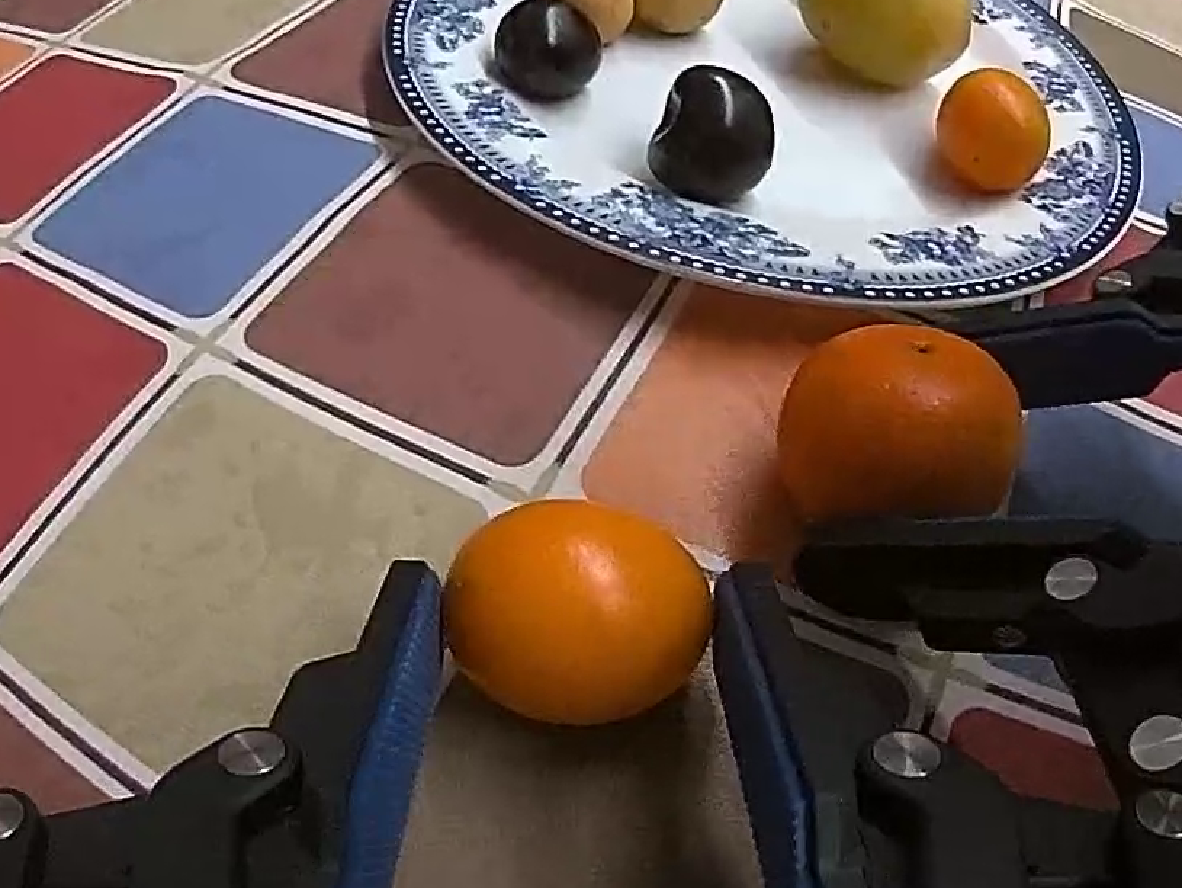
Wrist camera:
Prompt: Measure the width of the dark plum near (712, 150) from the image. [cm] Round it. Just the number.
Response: 3

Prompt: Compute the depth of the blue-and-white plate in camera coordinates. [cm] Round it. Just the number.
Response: 20

